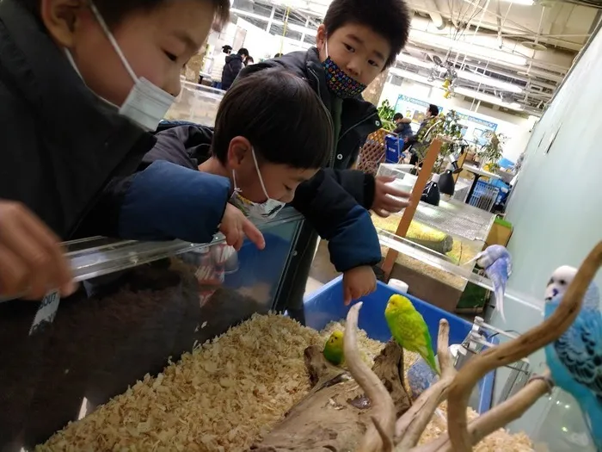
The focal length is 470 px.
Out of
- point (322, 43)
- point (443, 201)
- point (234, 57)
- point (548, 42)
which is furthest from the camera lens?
point (548, 42)

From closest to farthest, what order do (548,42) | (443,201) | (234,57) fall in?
(443,201) → (234,57) → (548,42)

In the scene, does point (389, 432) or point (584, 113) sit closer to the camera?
point (389, 432)

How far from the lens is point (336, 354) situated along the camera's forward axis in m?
1.02

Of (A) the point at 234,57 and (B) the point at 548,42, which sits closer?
(A) the point at 234,57

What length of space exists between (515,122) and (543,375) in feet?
44.9

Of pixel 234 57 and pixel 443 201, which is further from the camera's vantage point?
pixel 234 57

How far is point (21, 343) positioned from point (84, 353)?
5.9 inches

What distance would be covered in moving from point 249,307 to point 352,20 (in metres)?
0.78

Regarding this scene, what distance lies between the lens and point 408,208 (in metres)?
2.12

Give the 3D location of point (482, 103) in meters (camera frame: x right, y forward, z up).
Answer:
(4.95, 12.74, 3.34)

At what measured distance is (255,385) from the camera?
100 cm

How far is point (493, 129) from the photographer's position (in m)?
11.0

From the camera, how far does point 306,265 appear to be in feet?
4.62

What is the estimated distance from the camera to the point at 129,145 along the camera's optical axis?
580mm

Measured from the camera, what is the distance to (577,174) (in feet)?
4.66

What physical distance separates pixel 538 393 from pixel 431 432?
51 cm

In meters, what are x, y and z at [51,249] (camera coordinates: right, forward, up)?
(-0.18, 0.33, -0.02)

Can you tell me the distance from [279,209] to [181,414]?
1.45 feet

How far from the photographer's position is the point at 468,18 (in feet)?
20.3

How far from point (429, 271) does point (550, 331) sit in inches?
76.8

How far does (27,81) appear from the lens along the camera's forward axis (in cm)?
50

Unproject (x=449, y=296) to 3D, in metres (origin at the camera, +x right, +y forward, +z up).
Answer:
(0.70, 2.20, -0.33)
